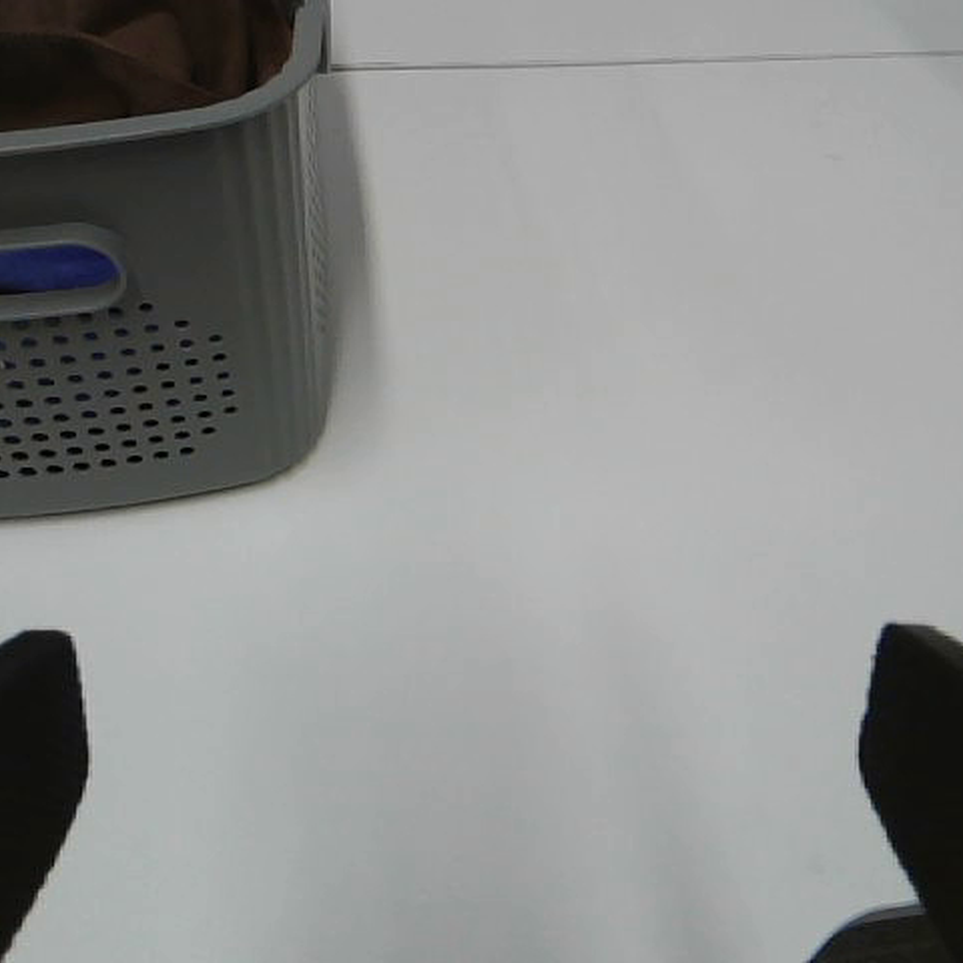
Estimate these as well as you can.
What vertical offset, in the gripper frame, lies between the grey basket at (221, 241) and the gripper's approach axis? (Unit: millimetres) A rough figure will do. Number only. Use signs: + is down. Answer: -16
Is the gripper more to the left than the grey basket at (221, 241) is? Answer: no
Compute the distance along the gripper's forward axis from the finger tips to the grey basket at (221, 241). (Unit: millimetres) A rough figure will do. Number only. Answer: 235
